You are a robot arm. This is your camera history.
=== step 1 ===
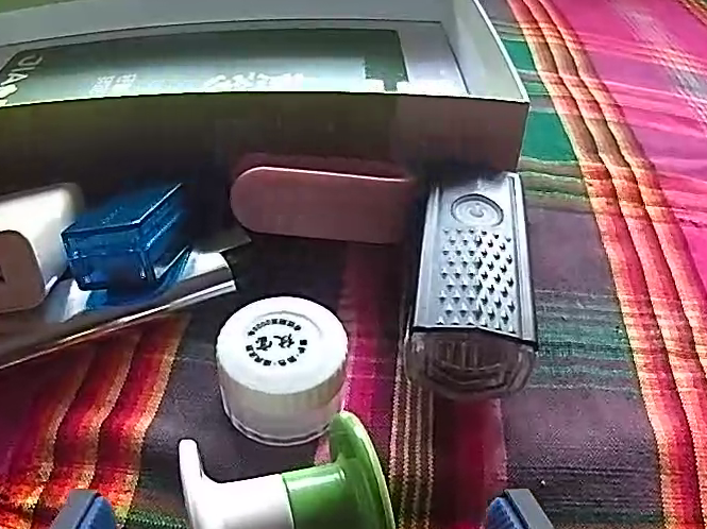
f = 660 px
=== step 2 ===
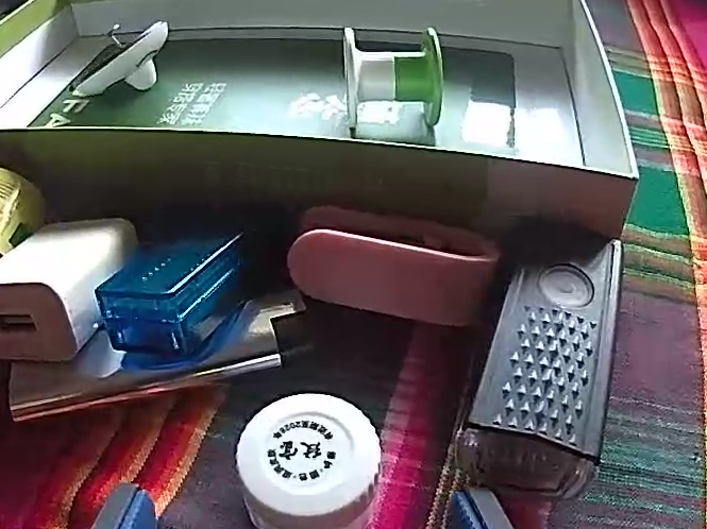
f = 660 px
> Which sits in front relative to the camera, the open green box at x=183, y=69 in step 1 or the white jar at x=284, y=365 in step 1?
The white jar
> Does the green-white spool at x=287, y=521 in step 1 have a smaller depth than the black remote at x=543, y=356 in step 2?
Yep
